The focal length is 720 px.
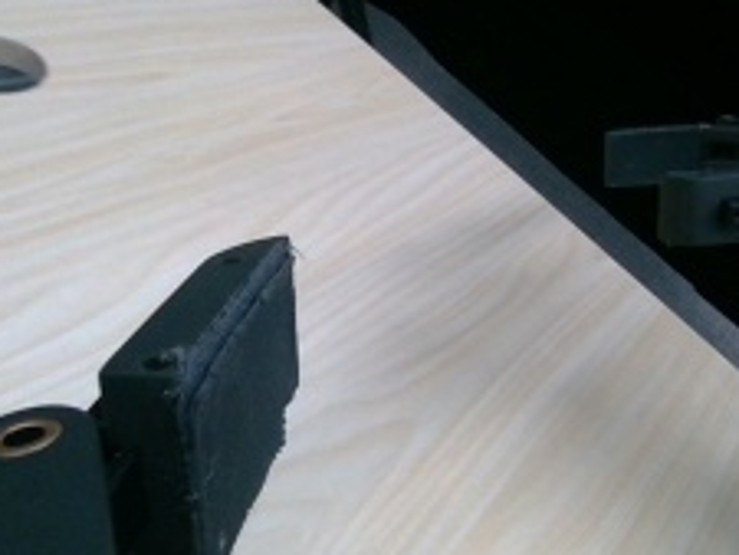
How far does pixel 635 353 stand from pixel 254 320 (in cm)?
36.5

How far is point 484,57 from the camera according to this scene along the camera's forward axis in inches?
55.99

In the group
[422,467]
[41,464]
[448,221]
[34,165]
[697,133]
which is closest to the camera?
[41,464]

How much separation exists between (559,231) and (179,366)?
16.43 inches

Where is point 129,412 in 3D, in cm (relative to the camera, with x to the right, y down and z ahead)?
(-2.2, 1.3, 7.1)

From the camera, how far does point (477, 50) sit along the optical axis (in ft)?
4.702

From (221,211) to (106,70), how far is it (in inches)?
4.64

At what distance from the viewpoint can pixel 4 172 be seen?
344 millimetres

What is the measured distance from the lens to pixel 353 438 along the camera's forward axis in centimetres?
31.0

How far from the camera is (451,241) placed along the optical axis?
1.368ft

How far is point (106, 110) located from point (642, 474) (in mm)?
336

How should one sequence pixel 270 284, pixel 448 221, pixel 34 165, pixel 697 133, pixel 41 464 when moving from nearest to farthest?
pixel 41 464
pixel 270 284
pixel 697 133
pixel 34 165
pixel 448 221

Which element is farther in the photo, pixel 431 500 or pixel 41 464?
pixel 431 500

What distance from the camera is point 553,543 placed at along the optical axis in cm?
30.7

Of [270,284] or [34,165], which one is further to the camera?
[34,165]

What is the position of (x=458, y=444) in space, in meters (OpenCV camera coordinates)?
(0.041, 0.076, 0.326)

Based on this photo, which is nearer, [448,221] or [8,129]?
[8,129]

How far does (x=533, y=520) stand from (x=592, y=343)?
0.410 ft

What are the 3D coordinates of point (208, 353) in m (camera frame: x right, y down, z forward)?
(-0.016, 0.008, 0.076)

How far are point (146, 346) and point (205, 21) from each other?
0.452m

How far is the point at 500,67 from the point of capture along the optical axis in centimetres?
139.9

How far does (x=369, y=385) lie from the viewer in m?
0.331

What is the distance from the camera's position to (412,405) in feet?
1.087
